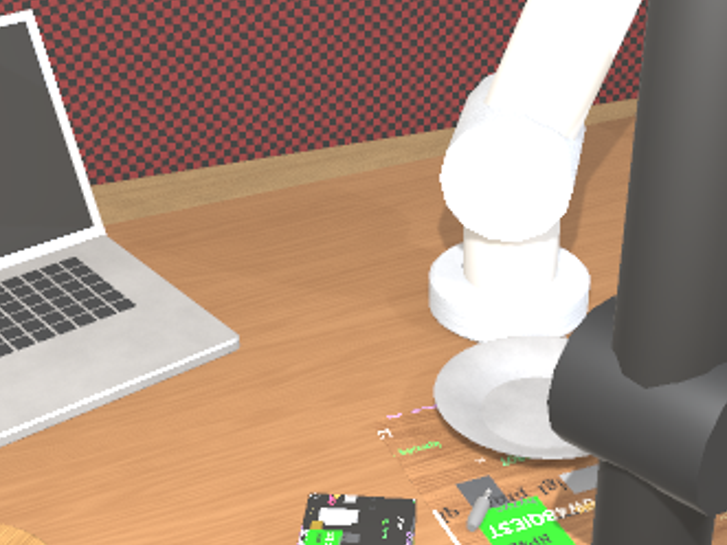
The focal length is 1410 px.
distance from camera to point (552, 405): 0.8 meters
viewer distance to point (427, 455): 1.0 meters
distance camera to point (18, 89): 1.3 meters
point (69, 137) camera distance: 1.3 meters
